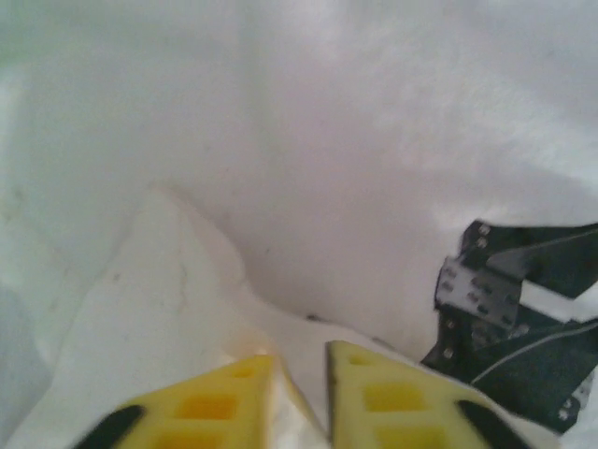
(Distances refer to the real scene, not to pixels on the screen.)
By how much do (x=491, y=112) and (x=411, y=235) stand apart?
0.160ft

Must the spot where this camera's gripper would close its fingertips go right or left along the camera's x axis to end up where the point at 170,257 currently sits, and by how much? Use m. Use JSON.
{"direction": "left", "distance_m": 0.048}

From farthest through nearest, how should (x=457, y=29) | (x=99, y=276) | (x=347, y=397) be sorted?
1. (x=99, y=276)
2. (x=457, y=29)
3. (x=347, y=397)

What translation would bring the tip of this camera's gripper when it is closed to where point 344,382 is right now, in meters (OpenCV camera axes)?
(0.009, -0.003, -0.019)

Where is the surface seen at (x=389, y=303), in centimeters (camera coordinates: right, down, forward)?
(3.4, 2.8, 13.3)

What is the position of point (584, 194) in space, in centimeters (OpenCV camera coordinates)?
(9.7, -1.1, 12.2)

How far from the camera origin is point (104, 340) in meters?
0.143

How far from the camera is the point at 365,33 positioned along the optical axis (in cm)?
12.5

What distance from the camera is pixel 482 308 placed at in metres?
0.129

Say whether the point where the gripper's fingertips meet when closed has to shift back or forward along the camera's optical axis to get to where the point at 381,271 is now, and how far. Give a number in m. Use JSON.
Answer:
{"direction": "forward", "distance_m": 0.038}

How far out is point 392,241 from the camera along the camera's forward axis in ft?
0.428

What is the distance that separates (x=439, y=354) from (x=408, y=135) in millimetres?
79

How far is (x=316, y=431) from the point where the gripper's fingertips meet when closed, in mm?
38

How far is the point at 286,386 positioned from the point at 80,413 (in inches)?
3.74

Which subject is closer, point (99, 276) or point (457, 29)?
point (457, 29)

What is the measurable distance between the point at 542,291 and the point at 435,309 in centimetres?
3.6

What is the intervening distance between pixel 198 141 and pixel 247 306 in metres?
0.062

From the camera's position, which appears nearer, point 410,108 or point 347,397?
point 347,397

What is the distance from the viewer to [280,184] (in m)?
0.133

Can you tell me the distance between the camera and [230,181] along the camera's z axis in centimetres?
13.5

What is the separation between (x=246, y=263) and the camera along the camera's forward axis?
0.450 feet

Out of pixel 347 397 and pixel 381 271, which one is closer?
pixel 347 397

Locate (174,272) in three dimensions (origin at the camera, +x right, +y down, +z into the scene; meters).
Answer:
(-0.045, 0.018, 0.138)

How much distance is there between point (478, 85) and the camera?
0.403 ft

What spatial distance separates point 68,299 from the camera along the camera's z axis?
0.480ft

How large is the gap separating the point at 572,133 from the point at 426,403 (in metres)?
0.107

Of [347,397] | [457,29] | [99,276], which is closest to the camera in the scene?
[347,397]
